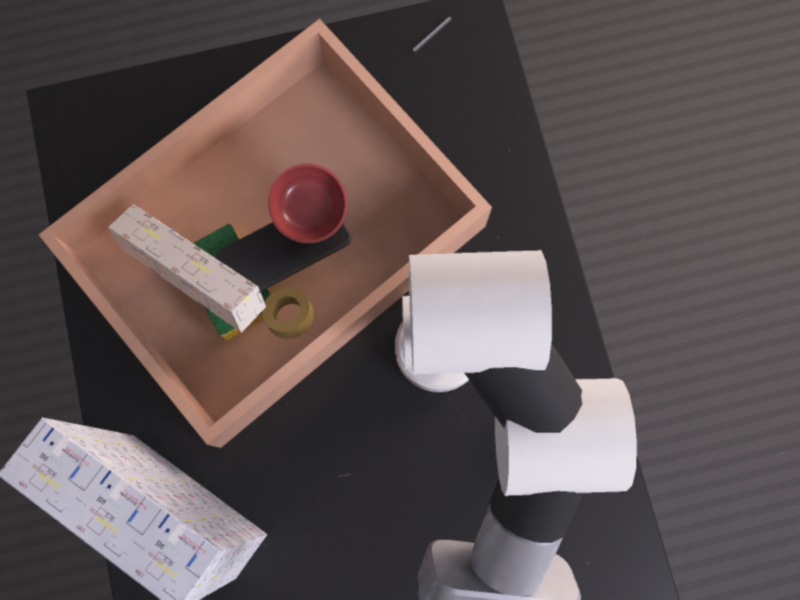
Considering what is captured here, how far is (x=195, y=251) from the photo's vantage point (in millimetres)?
964

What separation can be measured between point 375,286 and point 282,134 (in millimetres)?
220

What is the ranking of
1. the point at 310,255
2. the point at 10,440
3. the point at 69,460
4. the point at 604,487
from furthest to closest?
the point at 10,440 > the point at 310,255 > the point at 69,460 > the point at 604,487

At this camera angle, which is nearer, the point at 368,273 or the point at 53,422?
the point at 53,422

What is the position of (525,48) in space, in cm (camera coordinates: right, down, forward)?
(29.8, -59.8, 213.1)

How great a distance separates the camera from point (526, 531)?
613mm

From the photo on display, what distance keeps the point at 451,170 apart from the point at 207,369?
35.8cm

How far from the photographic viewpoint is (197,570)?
0.726 m

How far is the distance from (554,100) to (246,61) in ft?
3.777

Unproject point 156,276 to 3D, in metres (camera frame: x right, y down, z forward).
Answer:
(-0.285, -0.028, 1.050)

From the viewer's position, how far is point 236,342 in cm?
103.4

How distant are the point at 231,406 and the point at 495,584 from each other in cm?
46.8

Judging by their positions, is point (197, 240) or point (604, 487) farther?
point (197, 240)

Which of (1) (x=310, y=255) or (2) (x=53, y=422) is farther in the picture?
(1) (x=310, y=255)

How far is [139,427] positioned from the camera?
1.017 meters

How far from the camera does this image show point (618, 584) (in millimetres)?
984

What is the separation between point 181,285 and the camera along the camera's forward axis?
971 mm

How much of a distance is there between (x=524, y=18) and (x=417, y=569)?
1538mm

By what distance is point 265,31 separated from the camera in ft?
7.011

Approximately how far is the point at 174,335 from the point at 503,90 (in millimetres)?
494

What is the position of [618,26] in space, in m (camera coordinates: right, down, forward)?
(0.523, -0.654, 2.144)

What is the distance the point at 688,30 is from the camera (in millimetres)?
2142

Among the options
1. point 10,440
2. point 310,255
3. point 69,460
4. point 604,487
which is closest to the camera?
point 604,487
